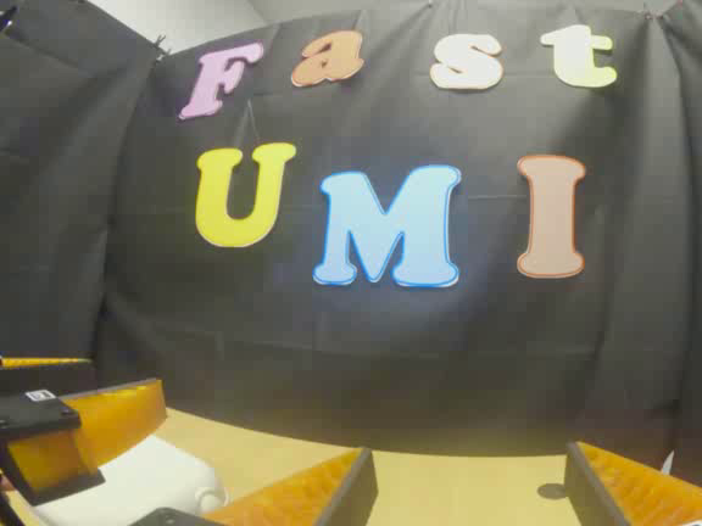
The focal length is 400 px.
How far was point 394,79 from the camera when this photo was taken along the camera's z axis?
2.931 feet

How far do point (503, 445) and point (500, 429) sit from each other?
0.047 metres

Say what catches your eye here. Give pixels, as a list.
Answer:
- suitcase [139,488]

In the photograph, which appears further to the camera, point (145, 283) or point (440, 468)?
point (145, 283)

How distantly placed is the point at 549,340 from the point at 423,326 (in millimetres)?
269

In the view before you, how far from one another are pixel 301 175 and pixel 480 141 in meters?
0.437

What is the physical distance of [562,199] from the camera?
727 millimetres

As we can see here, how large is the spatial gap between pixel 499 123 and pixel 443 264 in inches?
15.60

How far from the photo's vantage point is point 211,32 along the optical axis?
141.8cm

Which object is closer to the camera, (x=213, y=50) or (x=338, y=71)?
(x=338, y=71)

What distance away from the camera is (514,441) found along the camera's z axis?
2.328 ft

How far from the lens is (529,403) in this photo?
70.9 cm

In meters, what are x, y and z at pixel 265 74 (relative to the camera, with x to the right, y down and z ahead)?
(-0.306, -0.633, 1.040)

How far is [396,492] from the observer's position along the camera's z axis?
0.526 meters

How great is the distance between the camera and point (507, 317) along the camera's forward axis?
744mm

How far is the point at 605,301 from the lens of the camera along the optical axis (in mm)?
679

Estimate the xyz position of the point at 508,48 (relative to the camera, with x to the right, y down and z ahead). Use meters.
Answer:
(0.358, -0.647, 0.806)

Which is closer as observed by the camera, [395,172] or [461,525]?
[461,525]
